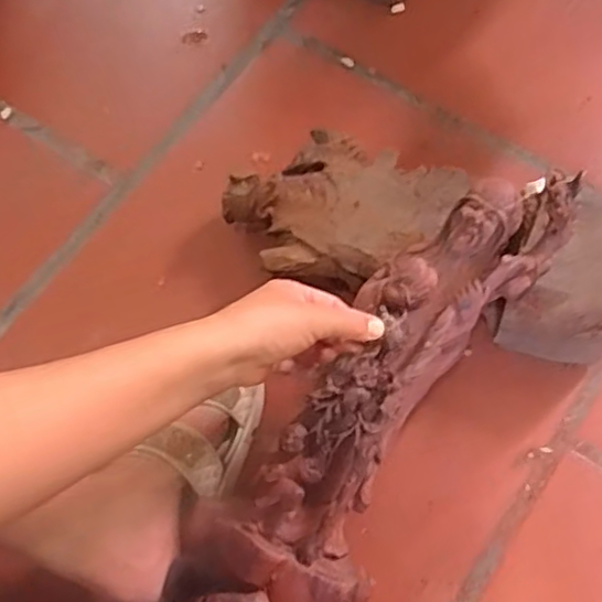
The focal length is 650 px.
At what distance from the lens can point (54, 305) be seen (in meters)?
0.687

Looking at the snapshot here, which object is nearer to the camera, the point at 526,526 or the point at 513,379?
the point at 526,526

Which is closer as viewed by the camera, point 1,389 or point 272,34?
point 1,389

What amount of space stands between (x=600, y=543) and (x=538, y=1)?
0.608m

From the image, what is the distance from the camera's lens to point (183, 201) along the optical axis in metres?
0.737

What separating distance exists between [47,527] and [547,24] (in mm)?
714

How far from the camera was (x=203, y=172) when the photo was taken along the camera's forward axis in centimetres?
75.0

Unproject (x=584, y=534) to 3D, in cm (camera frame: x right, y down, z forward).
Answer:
(24.9, 20.4, 52.0)

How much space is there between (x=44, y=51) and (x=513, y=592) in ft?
2.589

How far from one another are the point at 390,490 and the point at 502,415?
0.410 feet

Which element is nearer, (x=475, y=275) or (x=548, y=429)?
(x=475, y=275)

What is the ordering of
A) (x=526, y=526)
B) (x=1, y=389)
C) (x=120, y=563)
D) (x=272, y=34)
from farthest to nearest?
(x=272, y=34), (x=526, y=526), (x=120, y=563), (x=1, y=389)

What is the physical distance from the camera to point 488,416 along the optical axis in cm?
57.8

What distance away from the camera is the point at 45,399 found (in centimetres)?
36.9

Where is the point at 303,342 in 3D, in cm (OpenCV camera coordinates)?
(0.3, 2.9, 43.7)

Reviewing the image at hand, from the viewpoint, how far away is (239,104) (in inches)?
30.40

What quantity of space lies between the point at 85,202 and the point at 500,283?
460 mm

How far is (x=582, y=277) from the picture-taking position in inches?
20.77

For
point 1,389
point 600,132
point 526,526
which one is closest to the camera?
point 1,389

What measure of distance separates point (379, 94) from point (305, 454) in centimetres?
44.6

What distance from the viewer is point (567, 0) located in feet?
2.477

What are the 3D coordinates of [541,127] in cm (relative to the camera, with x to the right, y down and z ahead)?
(27.2, -19.2, 73.6)

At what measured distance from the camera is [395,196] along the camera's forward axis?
0.595m
